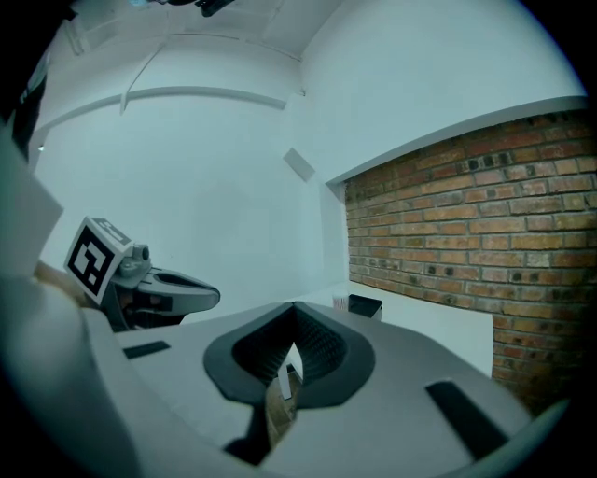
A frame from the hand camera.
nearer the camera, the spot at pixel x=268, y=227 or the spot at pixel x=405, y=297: The spot at pixel x=405, y=297
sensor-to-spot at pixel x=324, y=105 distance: 757 mm
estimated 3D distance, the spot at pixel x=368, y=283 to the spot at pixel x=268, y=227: 695 mm
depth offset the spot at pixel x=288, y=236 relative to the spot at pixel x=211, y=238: 208 mm
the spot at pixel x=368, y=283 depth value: 771 mm
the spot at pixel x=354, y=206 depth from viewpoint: 858 mm
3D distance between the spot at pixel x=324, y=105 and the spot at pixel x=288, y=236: 938 mm
